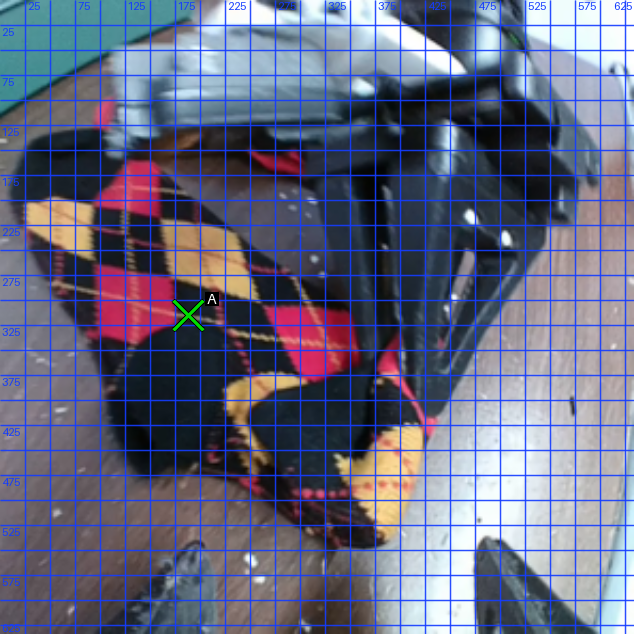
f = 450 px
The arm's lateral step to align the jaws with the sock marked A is 6.2 cm left.
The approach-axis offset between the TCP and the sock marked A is 9.2 cm.
